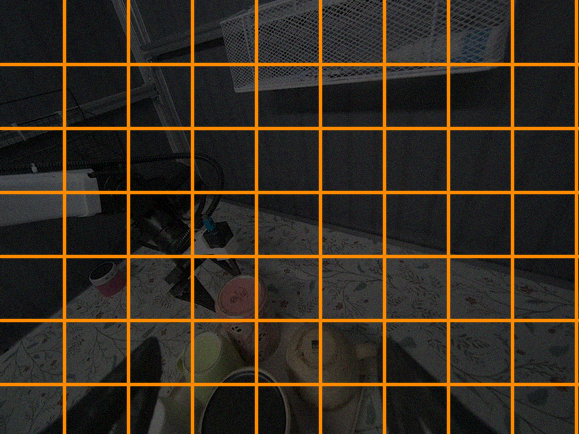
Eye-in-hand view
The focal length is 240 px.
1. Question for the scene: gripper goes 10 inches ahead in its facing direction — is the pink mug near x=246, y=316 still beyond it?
No.
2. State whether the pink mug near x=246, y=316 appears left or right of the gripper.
Left.
